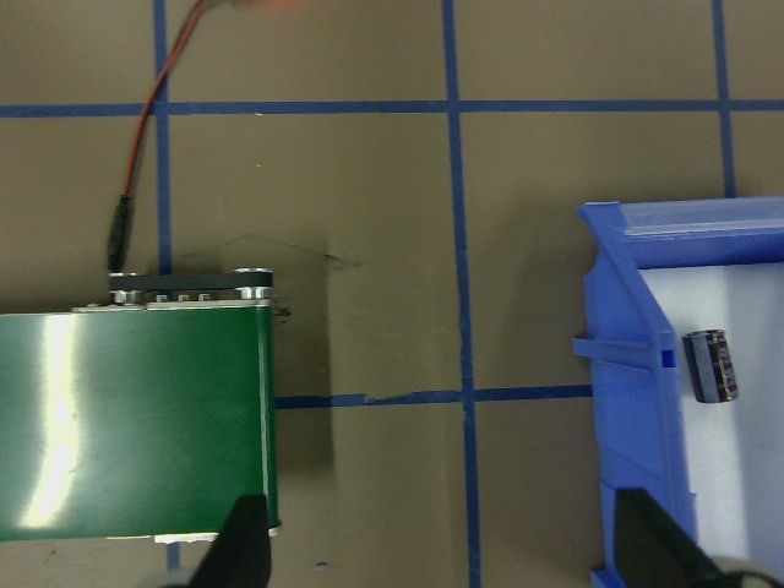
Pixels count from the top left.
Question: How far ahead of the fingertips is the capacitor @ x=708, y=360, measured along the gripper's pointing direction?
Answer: 29.0 centimeters

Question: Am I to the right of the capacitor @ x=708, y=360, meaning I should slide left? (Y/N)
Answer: N

